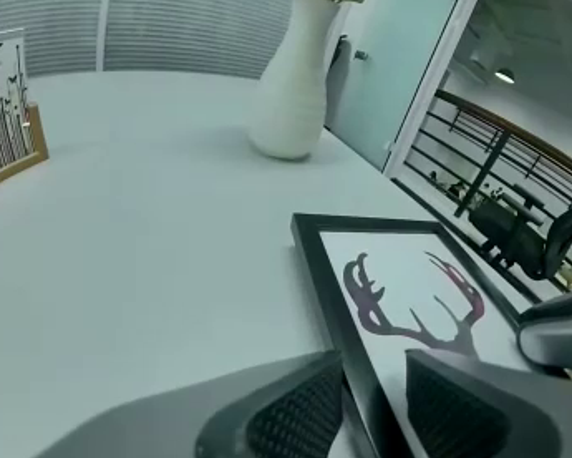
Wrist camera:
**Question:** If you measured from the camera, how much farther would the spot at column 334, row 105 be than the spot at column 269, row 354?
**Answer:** The spot at column 334, row 105 is 262.3 centimetres farther back.

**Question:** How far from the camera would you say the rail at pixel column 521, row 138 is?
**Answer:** Maybe 117.9 centimetres.

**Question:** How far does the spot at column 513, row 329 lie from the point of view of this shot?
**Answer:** The camera is 11.6 centimetres from the spot at column 513, row 329.

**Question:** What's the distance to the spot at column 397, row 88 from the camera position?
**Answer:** The depth is 189.3 centimetres.

